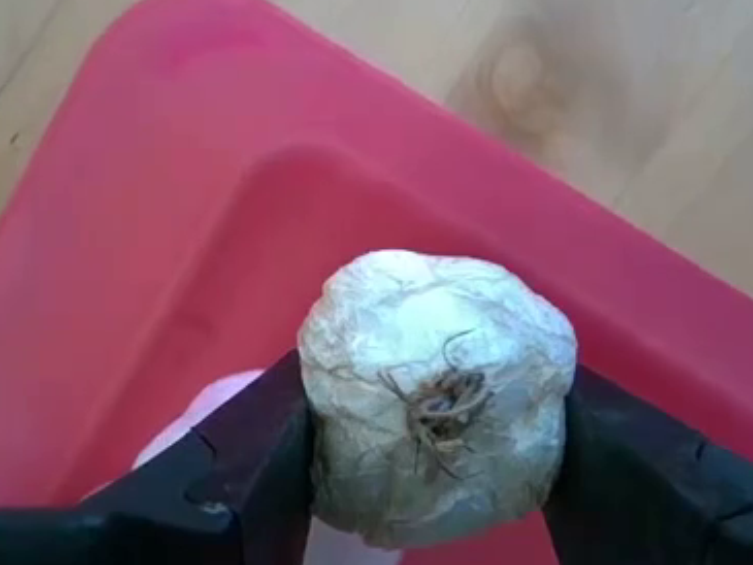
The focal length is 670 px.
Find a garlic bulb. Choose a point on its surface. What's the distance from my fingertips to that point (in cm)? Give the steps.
Where the fingertips would meet: pixel (404, 379), depth ≈ 11.0 cm
Garlic bulb: pixel (434, 345), depth ≈ 8.8 cm
Ahead = object depth − fingertip depth = 8.8 − 11.0 = -2.2 cm
Right of the fingertips ≈ 0.2 cm
Down from the fingertips ≈ -0.8 cm
Distance = √(ahead² + right² + down²) = √((-2.2)² + 0.2² + (-0.8)²) = 2.3 cm
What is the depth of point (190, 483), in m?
0.06
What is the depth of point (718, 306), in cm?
15.4
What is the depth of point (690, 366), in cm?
15.5
